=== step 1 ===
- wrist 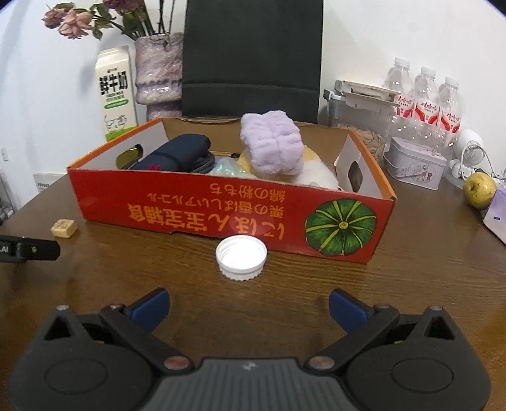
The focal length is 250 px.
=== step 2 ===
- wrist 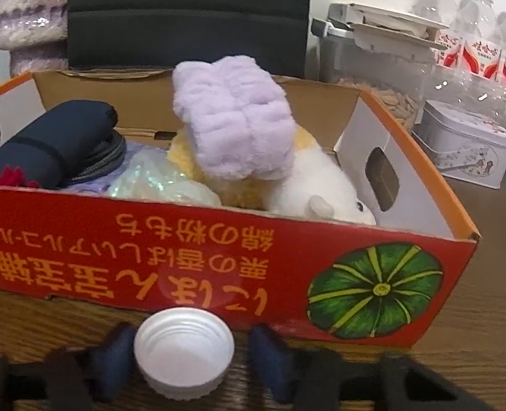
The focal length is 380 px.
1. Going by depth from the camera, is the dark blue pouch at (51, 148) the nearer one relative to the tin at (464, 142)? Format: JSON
{"value": true}
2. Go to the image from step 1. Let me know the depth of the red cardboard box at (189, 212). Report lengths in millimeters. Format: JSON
{"value_mm": 211}
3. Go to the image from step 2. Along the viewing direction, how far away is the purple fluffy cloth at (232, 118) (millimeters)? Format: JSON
{"value_mm": 183}
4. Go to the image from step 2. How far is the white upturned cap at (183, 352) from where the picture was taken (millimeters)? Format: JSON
{"value_mm": 140}
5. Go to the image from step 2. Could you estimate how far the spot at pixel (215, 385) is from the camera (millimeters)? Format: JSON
{"value_mm": 137}
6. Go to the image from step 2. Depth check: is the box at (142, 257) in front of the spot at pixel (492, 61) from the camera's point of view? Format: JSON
{"value": true}
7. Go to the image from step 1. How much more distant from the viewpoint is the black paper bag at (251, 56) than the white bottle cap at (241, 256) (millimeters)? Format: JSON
{"value_mm": 176}
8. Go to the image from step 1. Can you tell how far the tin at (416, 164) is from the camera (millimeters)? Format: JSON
{"value_mm": 355}
